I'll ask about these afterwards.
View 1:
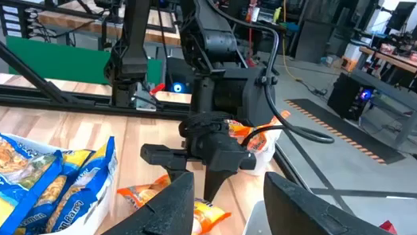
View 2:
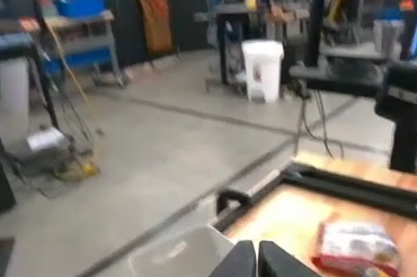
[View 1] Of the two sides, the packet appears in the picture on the left.
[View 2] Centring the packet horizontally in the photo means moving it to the left.
